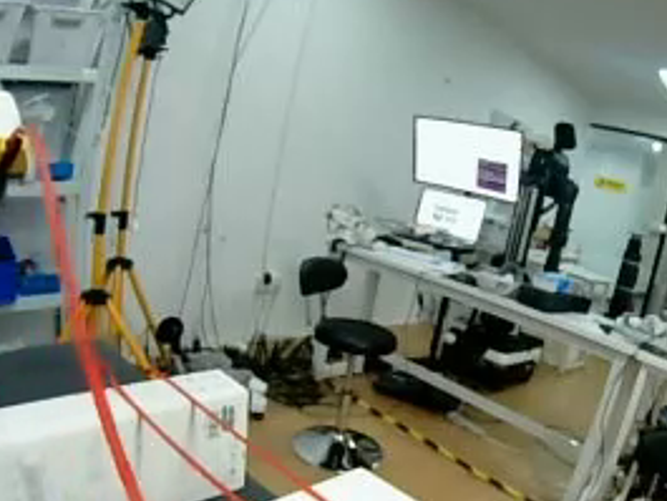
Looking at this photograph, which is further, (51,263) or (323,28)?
(323,28)

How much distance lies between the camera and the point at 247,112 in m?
2.862

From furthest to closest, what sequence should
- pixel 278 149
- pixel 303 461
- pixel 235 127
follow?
pixel 278 149
pixel 235 127
pixel 303 461

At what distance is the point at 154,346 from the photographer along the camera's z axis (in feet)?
8.365

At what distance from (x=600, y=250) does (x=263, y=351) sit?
4106 millimetres

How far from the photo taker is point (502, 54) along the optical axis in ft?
14.277

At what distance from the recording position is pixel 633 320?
1605 millimetres

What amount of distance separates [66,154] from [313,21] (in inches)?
64.16

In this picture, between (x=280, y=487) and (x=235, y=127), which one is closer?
(x=280, y=487)

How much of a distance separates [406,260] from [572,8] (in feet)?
8.090

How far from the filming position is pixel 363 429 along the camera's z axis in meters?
2.312

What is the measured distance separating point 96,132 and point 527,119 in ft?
13.097

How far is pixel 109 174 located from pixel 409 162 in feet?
7.975

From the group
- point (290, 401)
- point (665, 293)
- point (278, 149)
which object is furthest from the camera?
point (665, 293)

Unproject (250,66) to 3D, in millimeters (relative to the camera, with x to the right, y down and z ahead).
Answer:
(-471, -1028, 2804)

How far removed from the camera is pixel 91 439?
384mm

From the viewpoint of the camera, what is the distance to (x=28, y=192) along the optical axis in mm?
1673

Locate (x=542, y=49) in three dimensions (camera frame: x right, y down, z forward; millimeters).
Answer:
(1813, -1955, 4415)

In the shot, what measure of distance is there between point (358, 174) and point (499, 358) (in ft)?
4.921

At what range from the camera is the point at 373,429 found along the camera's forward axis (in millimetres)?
2321

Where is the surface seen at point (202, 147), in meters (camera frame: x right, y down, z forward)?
(-0.688, -0.561, 2.720)

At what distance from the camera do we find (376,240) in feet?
8.735

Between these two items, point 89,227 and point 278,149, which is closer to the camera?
point 89,227
